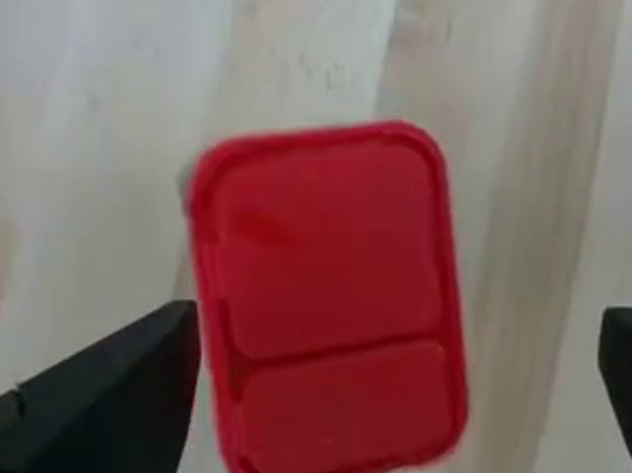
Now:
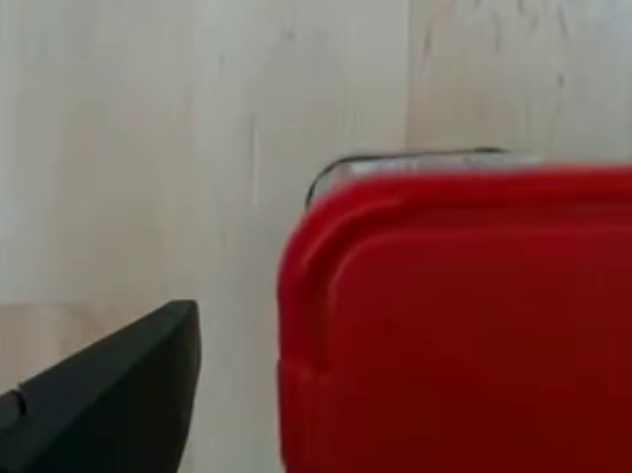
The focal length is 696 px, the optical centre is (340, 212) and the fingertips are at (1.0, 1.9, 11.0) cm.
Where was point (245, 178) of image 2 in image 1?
[83, 140]
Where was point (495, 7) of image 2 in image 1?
[285, 60]
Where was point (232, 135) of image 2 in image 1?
[78, 111]
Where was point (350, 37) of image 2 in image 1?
[180, 57]
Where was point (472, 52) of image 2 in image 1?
[263, 87]
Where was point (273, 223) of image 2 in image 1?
[101, 177]
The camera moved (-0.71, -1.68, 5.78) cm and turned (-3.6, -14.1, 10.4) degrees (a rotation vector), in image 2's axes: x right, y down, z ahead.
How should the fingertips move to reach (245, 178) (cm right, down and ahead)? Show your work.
Match in image 1: (83, 140)
Lens distortion: small
With the camera's turn undone = (83, 140) rotated by (3.6, 14.1, -10.4) degrees = (251, 131)
Disparity in y = 131 - 178 = -47 px
Pixels from centre = 131 - 212 = -81 px
Depth = (focal length * move down - pixels from centre * move ahead) / disparity = (696 * (-1.68) - (-81) * 5.78) / (-47) = (-1169.28 - (-468.18)) / (-47) = -701.1 / (-47) = 14.9 cm
Right of the camera = (x - centre x) * depth / focal length = (245 - 340) * 14.9 / 696 = -2.0 cm
Down from the camera = (y - centre y) * depth / focal length = (178 - 212) * 14.9 / 696 = -0.7 cm
Offset = (right, down, depth) - fingertips = (-2.0, -0.7, 14.9) - (1.0, 1.9, 11.0) = (-3.0, -2.6, 3.9) cm
If I closed now, would that point be between the fingertips? no
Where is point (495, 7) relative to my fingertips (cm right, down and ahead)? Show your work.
Match in image 1: (285, 60)
Lens distortion: small
With the camera's turn undone = (285, 60) rotated by (3.6, 14.1, -10.4) degrees = (426, 9)
Disparity in x = 426 - 495 = -69 px
Pixels from centre = 426 - 340 = 86 px
Depth = (focal length * move right - pixels from centre * move ahead) / disparity = (696 * (-0.71) - 86 * 5.78) / (-69) = (-494.16 - 497.08) / (-69) = -991.24 / (-69) = 14.4 cm
Right of the camera = (x - centre x) * depth / focal length = (495 - 340) * 14.4 / 696 = 3.2 cm
Down from the camera = (y - centre y) * depth / focal length = (7 - 212) * 14.4 / 696 = -4.2 cm
Offset = (right, down, depth) - fingertips = (3.2, -4.2, 14.4) - (1.0, 1.9, 11.0) = (2.2, -6.1, 3.4) cm
If I closed now, would that point be between the fingertips? no
